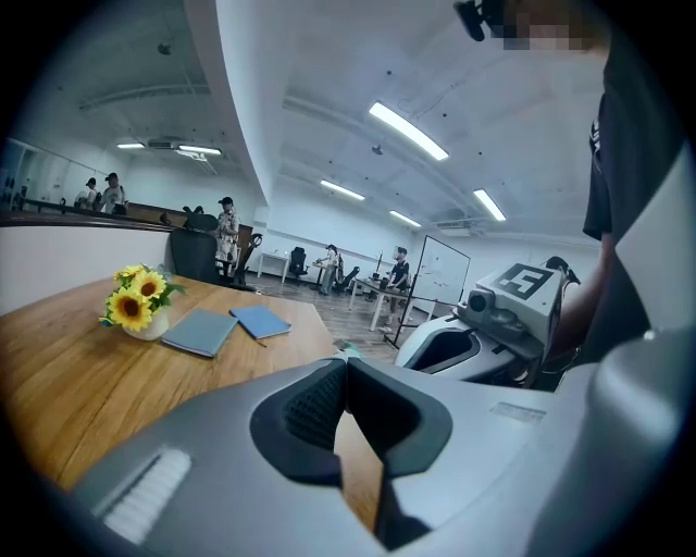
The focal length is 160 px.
Q: how far away is the spot at pixel [352, 312] from the spot at pixel [483, 232]
In m, please.
A: Straight line: 4.54 metres.
Q: Give me the depth of the spot at pixel [470, 345]. In m, please.
A: About 0.12 metres.
Q: Does the camera see the spot at pixel [407, 312] at a greater distance than the spot at pixel [369, 388]?
A: Yes
Q: What is the distance between the spot at pixel [470, 345] and the spot at pixel [309, 404], measured point to point? In m, please.
A: Straight line: 0.14 metres.
Q: What's the distance from my viewpoint to the spot at pixel [483, 232]? In m, please.
A: Approximately 4.02 metres.
Q: Measure the straight-line distance from the spot at pixel [407, 312] to the spot at pixel [369, 388]. In m, please.
A: Close to 2.63 metres.
Q: Compute the depth difference, the spot at pixel [270, 223] minus the spot at pixel [352, 312]. In m, please.
A: That's about 0.95 metres.
